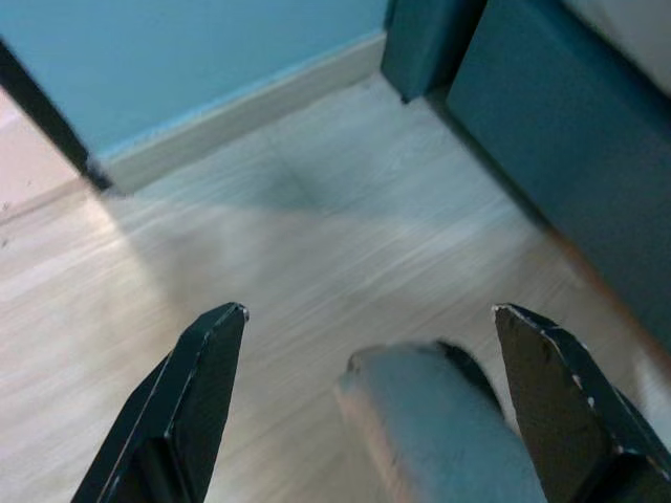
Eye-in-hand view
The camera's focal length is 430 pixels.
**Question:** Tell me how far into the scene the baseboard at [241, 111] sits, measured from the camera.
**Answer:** 58.6 centimeters

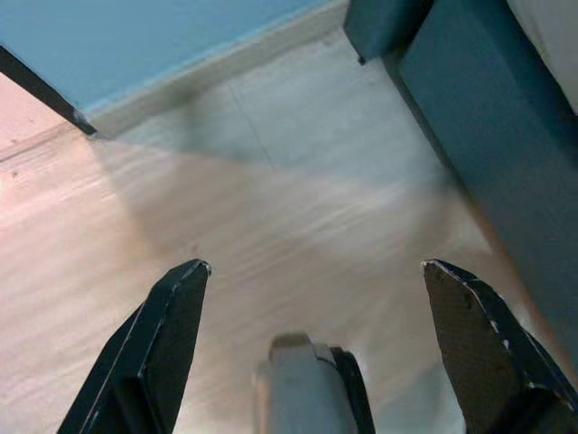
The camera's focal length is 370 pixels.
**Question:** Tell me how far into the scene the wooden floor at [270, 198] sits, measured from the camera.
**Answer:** 56.9 centimeters

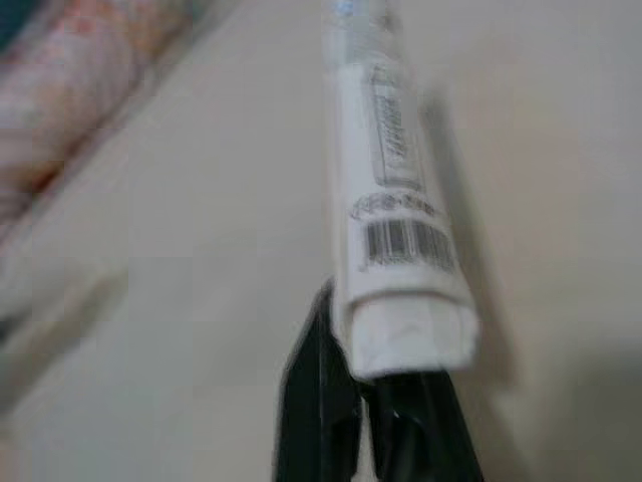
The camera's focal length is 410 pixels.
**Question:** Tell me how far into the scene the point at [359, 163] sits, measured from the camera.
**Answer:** 9.4 centimeters

